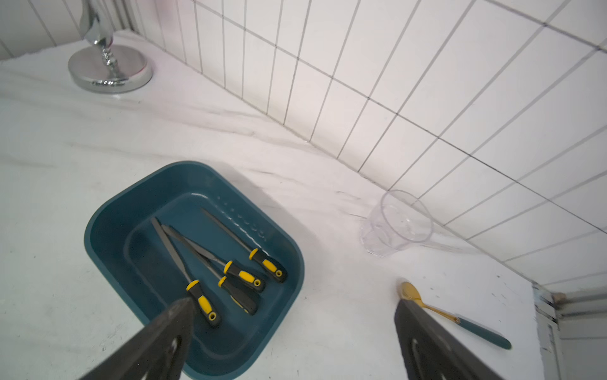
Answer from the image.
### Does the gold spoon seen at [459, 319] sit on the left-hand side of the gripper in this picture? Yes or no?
No

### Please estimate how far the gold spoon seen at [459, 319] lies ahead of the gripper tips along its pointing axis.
15.4 cm

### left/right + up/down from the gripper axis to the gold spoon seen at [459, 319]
25.5 cm to the right, 23.1 cm down

